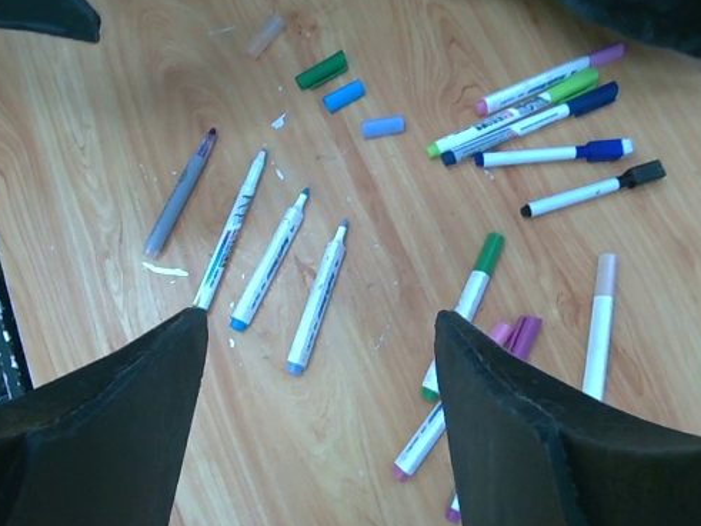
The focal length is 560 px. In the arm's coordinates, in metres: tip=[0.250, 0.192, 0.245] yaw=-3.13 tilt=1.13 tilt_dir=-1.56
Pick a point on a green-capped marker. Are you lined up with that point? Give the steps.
Green-capped marker: at (491, 249)
Going straight down, the gripper lands at: (332, 370)
Offset right in the picture ≈ 0.108 m
Offset up in the picture ≈ 0.081 m
Picture right, in the arm's axes = (cos(yaw), sin(yaw)) = (cos(-3.13), sin(-3.13)) = (-1.000, -0.012)
Picture up, in the arm's axes = (-sin(yaw), cos(yaw)) = (0.012, -1.000)
Move = offset right · picture right + offset up · picture up = 0.108 · (-1.000, -0.012) + 0.081 · (0.012, -1.000) = (-0.107, -0.082) m
New position = tip + move = (0.250, 0.192) + (-0.107, -0.082) = (0.143, 0.110) m
Length of the move = √((-0.107)² + (-0.082)²) = 0.135 m
Lined up (within 0.02 m)? 0.135 ≥ 0.02, so no
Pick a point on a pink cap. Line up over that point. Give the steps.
Pink cap: at (614, 52)
Going straight down, the gripper lands at: (332, 370)
Offset right in the picture ≈ 0.211 m
Offset up in the picture ≈ 0.234 m
Picture right, in the arm's axes = (cos(yaw), sin(yaw)) = (cos(-3.13), sin(-3.13)) = (-1.000, -0.012)
Picture up, in the arm's axes = (-sin(yaw), cos(yaw)) = (0.012, -1.000)
Move = offset right · picture right + offset up · picture up = 0.211 · (-1.000, -0.012) + 0.234 · (0.012, -1.000) = (-0.208, -0.237) m
New position = tip + move = (0.250, 0.192) + (-0.208, -0.237) = (0.042, -0.045) m
Length of the move = √((-0.208)² + (-0.237)²) = 0.315 m
Lined up before the move (within 0.02 m)? 0.315 ≥ 0.02, so no
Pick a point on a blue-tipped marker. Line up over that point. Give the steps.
Blue-tipped marker: at (284, 233)
Going straight down, the gripper lands at: (332, 370)
Offset right in the picture ≈ -0.034 m
Offset up in the picture ≈ 0.092 m
Picture right, in the arm's axes = (cos(yaw), sin(yaw)) = (cos(-3.13), sin(-3.13)) = (-1.000, -0.012)
Picture up, in the arm's axes = (-sin(yaw), cos(yaw)) = (0.012, -1.000)
Move = offset right · picture right + offset up · picture up = -0.034 · (-1.000, -0.012) + 0.092 · (0.012, -1.000) = (0.035, -0.092) m
New position = tip + move = (0.250, 0.192) + (0.035, -0.092) = (0.285, 0.100) m
Length of the move = √(0.035² + (-0.092)²) = 0.098 m
Lined up before the move (within 0.02 m)? 0.098 ≥ 0.02, so no
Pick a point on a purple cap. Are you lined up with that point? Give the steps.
Purple cap: at (526, 330)
Going straight down, the gripper lands at: (332, 370)
Offset right in the picture ≈ 0.127 m
Offset up in the picture ≈ 0.025 m
Picture right, in the arm's axes = (cos(yaw), sin(yaw)) = (cos(-3.13), sin(-3.13)) = (-1.000, -0.012)
Picture up, in the arm's axes = (-sin(yaw), cos(yaw)) = (0.012, -1.000)
Move = offset right · picture right + offset up · picture up = 0.127 · (-1.000, -0.012) + 0.025 · (0.012, -1.000) = (-0.127, -0.027) m
New position = tip + move = (0.250, 0.192) + (-0.127, -0.027) = (0.123, 0.165) m
Length of the move = √((-0.127)² + (-0.027)²) = 0.130 m
Lined up (within 0.02 m)? 0.130 ≥ 0.02, so no
